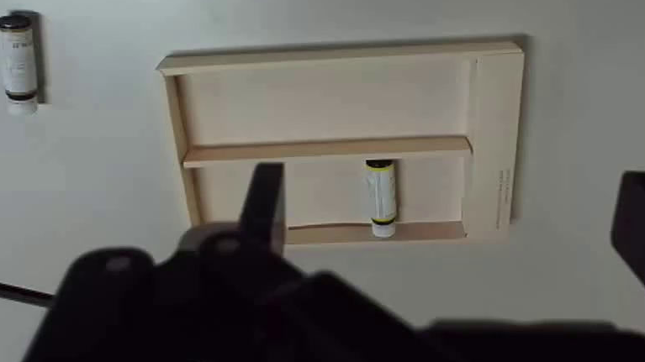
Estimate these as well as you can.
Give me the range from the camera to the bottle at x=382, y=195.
Around 53.2 cm.

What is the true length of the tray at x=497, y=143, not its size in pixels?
Around 28.7 cm.

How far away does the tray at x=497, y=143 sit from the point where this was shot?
Around 50.9 cm.

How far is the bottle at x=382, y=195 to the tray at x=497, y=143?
Around 10.7 cm.

